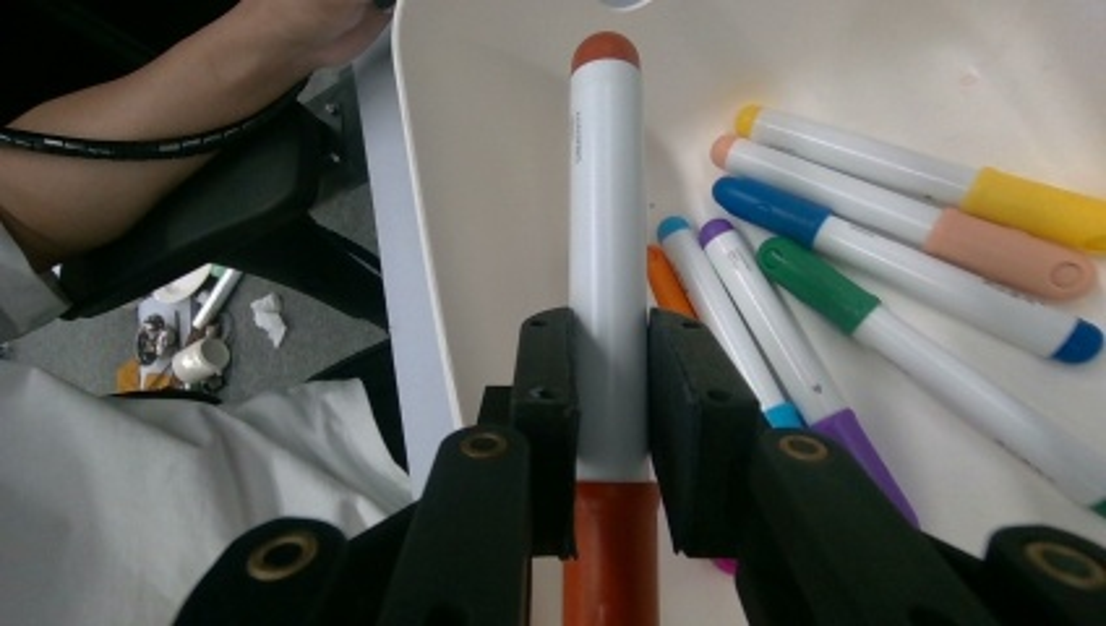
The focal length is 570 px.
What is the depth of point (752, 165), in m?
0.225
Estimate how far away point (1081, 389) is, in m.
0.178
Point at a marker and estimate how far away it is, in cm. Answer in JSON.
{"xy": [1026, 204], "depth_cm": 18.3}
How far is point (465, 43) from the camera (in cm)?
16.2
